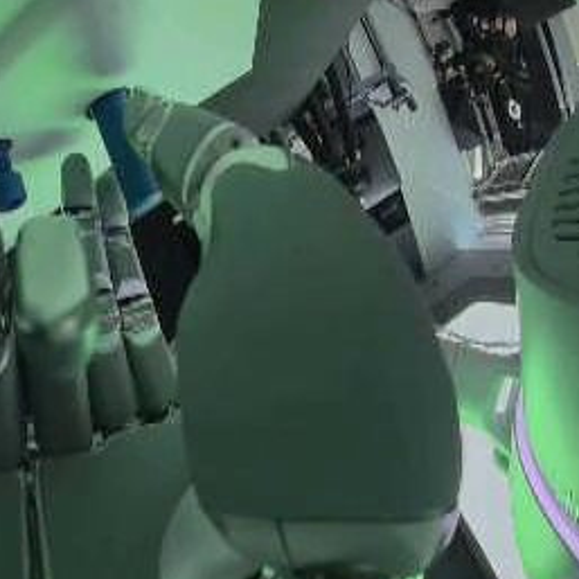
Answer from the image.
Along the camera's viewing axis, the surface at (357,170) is 64.3 centimeters out.
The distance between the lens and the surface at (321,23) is 20.9 centimeters.
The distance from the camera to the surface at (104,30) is 6.8 centimeters.
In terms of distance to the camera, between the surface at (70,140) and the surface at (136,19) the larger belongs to the surface at (70,140).
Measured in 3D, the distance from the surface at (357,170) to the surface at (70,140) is 60.8 centimeters.
